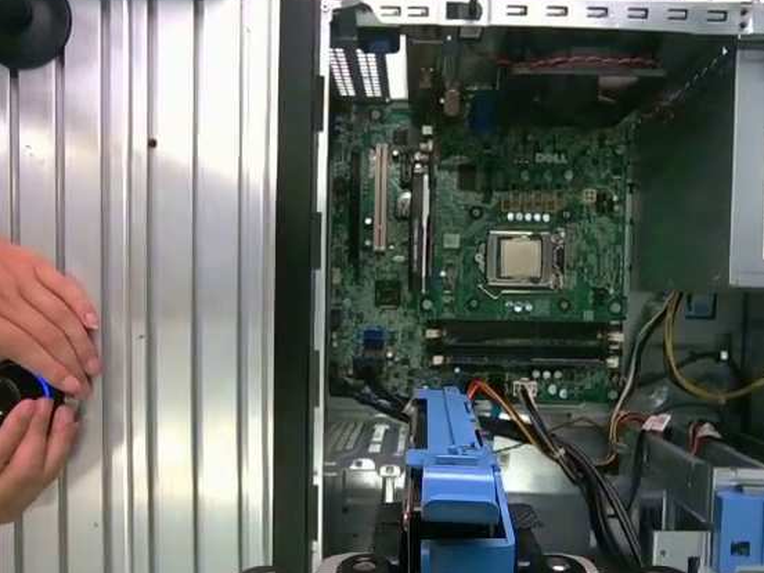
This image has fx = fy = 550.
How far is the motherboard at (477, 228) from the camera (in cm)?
45.5
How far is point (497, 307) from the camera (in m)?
0.46
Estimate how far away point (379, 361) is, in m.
0.45
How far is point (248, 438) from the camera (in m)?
0.48
